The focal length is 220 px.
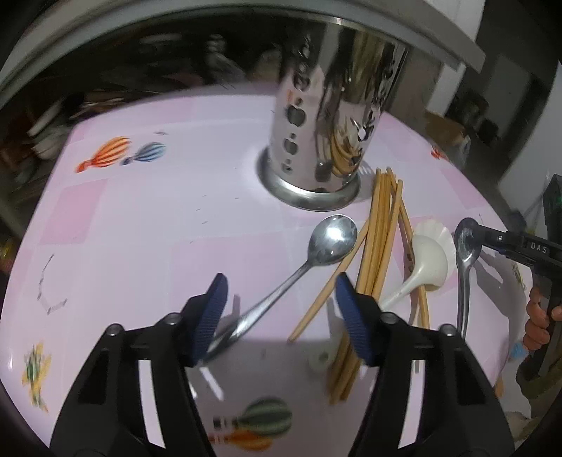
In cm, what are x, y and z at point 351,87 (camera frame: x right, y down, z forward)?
(4.7, -9.3, 12.1)

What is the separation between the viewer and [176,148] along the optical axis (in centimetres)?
22.2

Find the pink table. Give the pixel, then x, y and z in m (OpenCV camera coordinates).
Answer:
(141, 218), at (-0.126, -0.004, 0.163)

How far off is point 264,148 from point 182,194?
0.11 m

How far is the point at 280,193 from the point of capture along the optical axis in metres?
0.20

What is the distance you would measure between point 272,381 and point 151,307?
0.312 feet

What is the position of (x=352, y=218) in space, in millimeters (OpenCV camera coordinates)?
(65, -5, 195)

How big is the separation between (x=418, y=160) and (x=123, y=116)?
1.585 feet

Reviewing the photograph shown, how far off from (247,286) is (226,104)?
0.914 feet

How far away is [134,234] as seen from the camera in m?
0.15

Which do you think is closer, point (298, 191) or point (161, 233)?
point (161, 233)

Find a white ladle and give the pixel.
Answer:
(422,260)

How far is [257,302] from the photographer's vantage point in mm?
139

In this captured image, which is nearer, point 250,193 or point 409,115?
point 250,193

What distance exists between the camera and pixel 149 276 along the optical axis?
5.34 inches

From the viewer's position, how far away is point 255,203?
0.19 m

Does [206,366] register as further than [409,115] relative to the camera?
No

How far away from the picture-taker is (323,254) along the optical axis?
0.16 metres

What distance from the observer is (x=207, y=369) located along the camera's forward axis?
0.346ft

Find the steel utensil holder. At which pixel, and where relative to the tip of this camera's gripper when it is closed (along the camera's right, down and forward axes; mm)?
(327, 134), offset (35, -104, 25)
